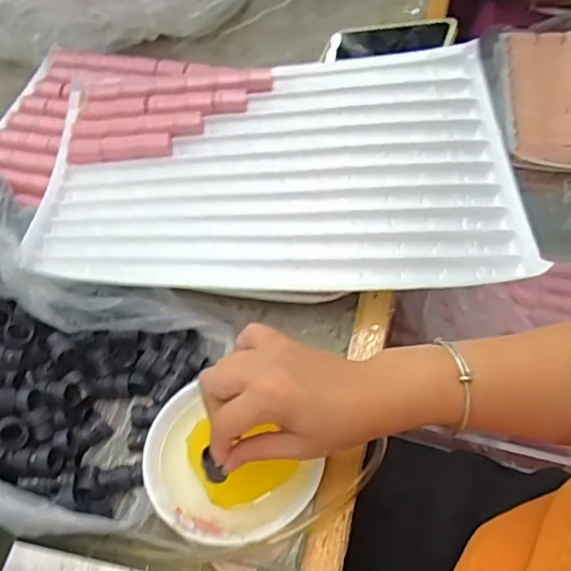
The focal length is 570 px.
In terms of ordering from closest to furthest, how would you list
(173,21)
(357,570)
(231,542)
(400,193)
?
(231,542) < (357,570) < (400,193) < (173,21)

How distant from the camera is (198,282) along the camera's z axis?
0.47 metres

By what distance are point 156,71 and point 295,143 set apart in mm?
217

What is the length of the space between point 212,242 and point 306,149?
0.524 feet

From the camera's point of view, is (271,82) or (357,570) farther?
(271,82)

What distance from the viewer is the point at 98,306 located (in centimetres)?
47.1

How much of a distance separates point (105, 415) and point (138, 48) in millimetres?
516

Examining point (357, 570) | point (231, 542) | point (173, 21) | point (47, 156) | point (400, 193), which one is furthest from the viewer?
point (173, 21)

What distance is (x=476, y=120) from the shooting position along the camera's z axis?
618 millimetres

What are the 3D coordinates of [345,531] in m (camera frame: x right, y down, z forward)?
(0.042, 0.173, 0.379)

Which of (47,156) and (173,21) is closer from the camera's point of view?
(47,156)

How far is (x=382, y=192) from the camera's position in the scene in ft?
1.85

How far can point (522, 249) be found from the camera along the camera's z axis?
20.43 inches

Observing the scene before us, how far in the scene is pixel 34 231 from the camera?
1.695 ft

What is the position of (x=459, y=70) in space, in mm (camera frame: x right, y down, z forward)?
(187, -225, 657)

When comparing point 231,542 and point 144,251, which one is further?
point 144,251

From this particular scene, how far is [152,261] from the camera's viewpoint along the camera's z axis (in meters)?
0.49

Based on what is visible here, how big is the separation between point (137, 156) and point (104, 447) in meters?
0.30

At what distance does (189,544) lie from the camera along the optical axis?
1.240ft

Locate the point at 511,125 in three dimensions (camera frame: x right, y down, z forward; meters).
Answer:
(0.342, -0.234, 0.912)

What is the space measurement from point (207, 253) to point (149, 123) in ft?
0.64

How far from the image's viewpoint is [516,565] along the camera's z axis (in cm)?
37.6

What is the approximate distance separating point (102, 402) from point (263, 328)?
180mm
